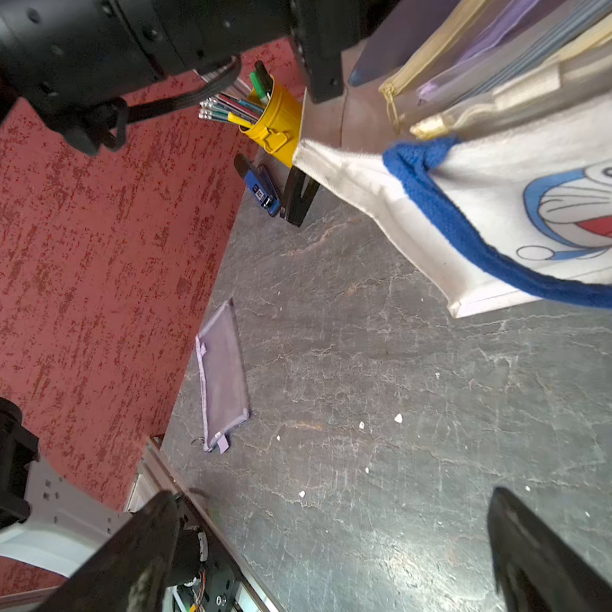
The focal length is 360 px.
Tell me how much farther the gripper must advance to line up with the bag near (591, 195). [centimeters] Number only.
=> 13
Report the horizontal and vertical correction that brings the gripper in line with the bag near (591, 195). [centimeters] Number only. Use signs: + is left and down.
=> [-13, -6]
